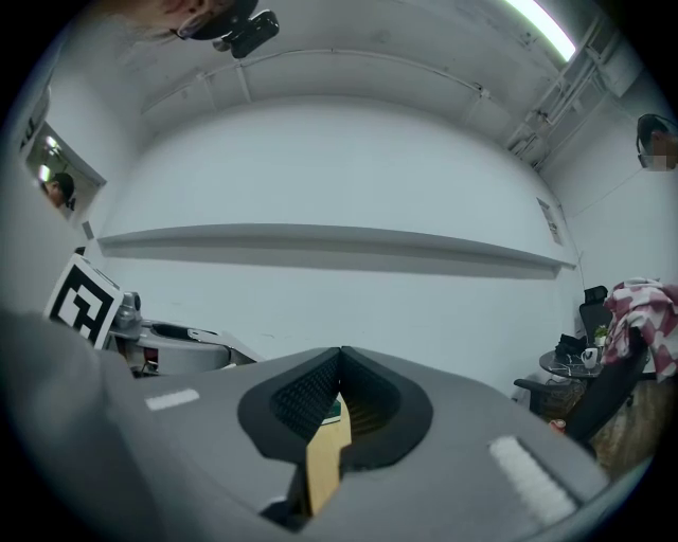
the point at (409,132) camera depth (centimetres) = 98
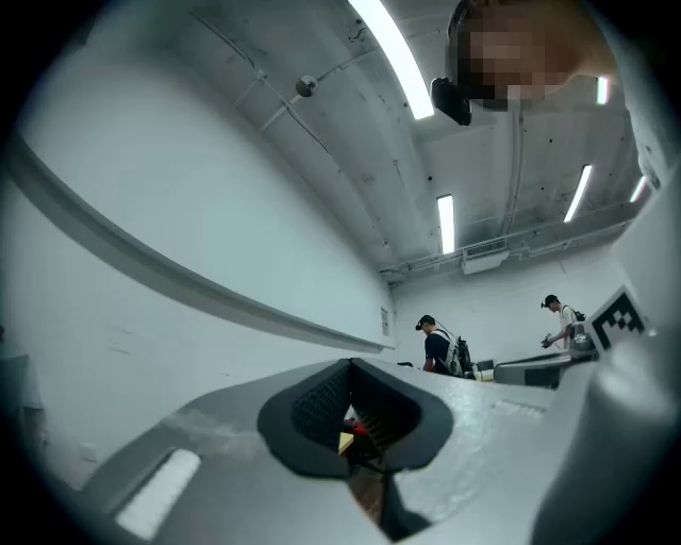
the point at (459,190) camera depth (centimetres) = 206
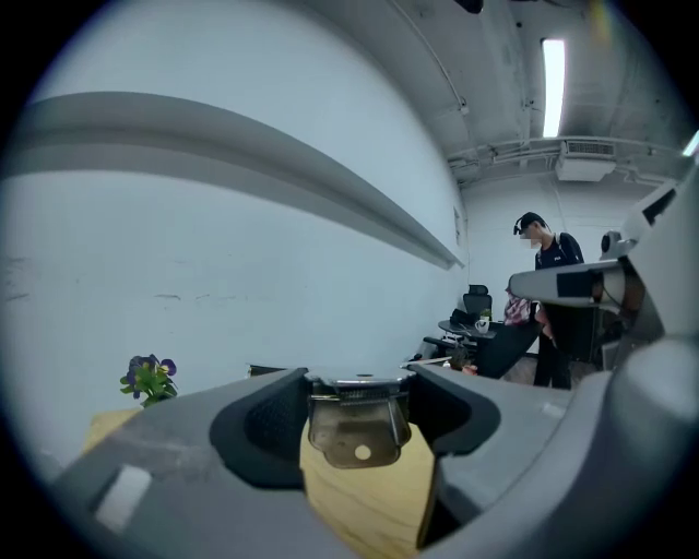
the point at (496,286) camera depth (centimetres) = 221
